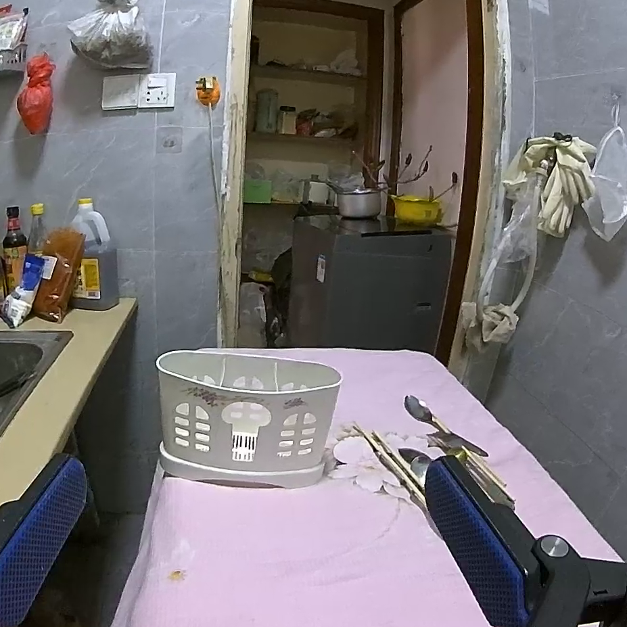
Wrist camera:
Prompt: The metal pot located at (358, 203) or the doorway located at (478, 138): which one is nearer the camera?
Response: The nearer one is the doorway.

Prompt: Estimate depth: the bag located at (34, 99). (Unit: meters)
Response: It's 0.717 m away.

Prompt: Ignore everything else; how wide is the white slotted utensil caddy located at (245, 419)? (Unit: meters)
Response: 0.177 m, roughly.

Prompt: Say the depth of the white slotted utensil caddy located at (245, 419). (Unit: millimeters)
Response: I'd say 404 mm.

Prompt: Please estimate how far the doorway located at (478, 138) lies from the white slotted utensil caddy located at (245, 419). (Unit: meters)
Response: About 1.089 m apart.

